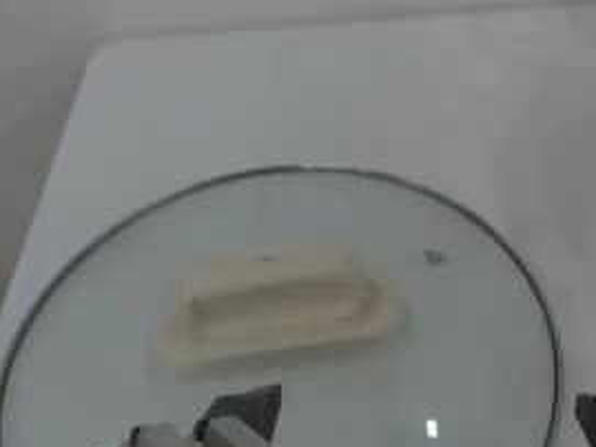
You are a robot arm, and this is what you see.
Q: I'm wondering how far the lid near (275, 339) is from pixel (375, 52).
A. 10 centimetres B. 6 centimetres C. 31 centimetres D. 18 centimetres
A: C. 31 centimetres
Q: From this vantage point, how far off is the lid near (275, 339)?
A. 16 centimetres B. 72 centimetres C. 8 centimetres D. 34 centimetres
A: D. 34 centimetres
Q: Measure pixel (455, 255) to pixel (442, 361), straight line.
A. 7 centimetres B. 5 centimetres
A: A. 7 centimetres
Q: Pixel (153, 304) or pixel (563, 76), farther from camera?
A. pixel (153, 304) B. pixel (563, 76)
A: B. pixel (563, 76)
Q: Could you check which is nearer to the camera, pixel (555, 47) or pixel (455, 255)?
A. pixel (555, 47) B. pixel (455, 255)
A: B. pixel (455, 255)
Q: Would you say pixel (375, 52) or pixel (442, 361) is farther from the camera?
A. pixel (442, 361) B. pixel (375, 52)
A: B. pixel (375, 52)
